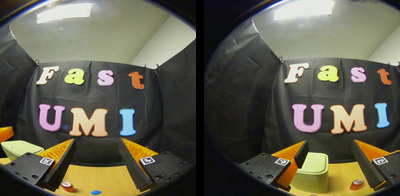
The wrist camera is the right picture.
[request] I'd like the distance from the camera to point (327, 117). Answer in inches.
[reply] Point (327, 117) sits 27.3 in from the camera.
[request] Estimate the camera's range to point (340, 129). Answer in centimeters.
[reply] In this image, the depth of point (340, 129) is roughly 62.6 cm.
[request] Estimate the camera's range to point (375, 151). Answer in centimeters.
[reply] Relative to the camera, point (375, 151) sits at a depth of 6.2 cm.
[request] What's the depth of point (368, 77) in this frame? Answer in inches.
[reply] Point (368, 77) lies at roughly 26.7 in from the camera.
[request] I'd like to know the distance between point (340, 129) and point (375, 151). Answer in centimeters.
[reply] Straight-line distance, point (340, 129) to point (375, 151): 64.5 cm.
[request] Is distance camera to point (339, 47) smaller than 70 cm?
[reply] no
